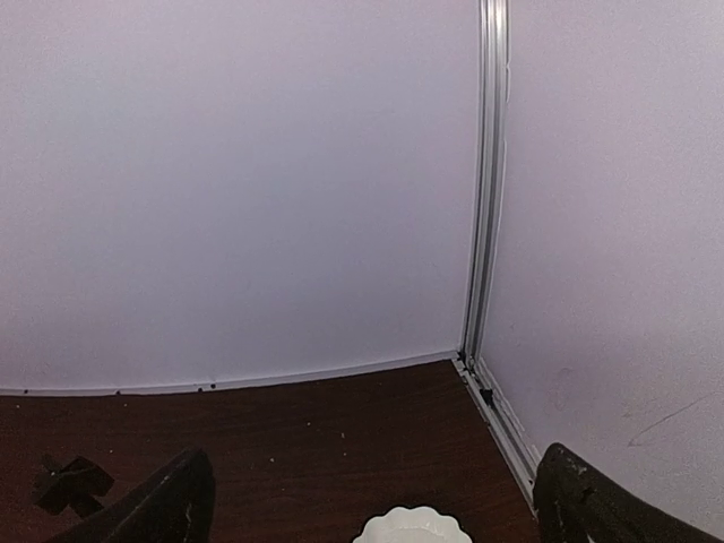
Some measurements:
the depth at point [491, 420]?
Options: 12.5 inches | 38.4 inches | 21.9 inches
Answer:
21.9 inches
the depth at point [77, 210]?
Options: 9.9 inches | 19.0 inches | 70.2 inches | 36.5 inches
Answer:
19.0 inches
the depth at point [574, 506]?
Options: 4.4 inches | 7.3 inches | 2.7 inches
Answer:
2.7 inches
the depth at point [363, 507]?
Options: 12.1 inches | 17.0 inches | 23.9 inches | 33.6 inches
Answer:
17.0 inches
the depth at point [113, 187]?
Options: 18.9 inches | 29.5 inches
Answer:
18.9 inches
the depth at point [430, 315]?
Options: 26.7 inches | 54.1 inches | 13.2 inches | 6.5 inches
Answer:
26.7 inches
